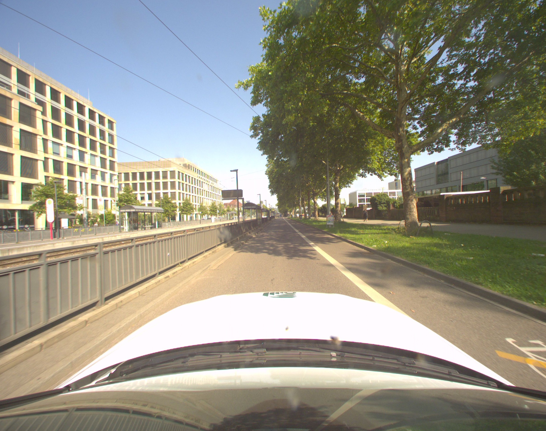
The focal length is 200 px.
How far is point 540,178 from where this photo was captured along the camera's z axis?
20.4 metres

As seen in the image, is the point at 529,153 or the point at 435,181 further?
the point at 435,181

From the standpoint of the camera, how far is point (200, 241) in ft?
23.0

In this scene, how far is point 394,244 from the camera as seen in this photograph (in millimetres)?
8031

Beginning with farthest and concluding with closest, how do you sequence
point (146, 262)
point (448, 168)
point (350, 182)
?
point (448, 168) → point (350, 182) → point (146, 262)

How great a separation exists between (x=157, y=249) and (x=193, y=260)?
5.67 ft

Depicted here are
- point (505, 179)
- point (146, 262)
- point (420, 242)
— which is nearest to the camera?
point (146, 262)

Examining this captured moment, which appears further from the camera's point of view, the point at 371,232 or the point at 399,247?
the point at 371,232

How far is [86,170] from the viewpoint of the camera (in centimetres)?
4965

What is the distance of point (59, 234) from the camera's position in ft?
53.4

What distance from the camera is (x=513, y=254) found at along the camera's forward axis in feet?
18.4

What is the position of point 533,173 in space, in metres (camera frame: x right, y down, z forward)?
(26.68, -4.20, 21.26)

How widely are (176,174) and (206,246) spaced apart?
7334 centimetres

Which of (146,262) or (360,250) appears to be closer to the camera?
(146,262)

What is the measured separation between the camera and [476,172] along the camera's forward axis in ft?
169

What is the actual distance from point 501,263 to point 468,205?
1592cm

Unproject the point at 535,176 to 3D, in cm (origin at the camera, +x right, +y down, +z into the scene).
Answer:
(2823, -406, 2230)

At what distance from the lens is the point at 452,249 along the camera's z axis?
6280 mm

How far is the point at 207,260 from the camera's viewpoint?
667 centimetres

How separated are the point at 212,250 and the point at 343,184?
3866cm

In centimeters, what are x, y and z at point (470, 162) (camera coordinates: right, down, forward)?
(5008, -1320, 5270)

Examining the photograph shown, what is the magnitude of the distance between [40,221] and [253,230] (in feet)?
115

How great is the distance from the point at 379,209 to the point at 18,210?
5141 centimetres
